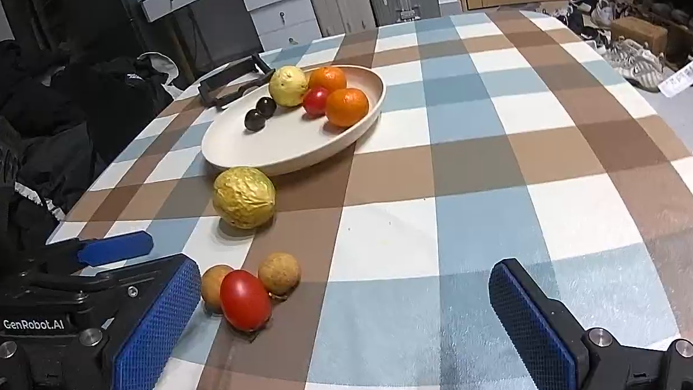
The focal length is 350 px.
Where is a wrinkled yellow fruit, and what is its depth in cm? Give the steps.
Pixel: (244, 192)
Edges: (244, 167), (244, 229)
Apparent size = 229 - 167 = 62 px
True size: about 4.6 cm
Depth = focal length * true size / apparent size = 350 * 4.6 / 62 = 26.0 cm
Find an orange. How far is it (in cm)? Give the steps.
Pixel: (330, 78)
Edges: (309, 79), (346, 79)
Apparent size = 346 - 309 = 37 px
True size: about 4.3 cm
Depth = focal length * true size / apparent size = 350 * 4.3 / 37 = 40.7 cm
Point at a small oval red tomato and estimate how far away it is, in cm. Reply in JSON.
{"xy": [314, 102], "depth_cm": 37.7}
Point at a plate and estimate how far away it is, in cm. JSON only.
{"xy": [292, 143], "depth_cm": 36.2}
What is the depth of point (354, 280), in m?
0.209
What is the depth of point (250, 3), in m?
1.940
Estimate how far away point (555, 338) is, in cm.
6.7
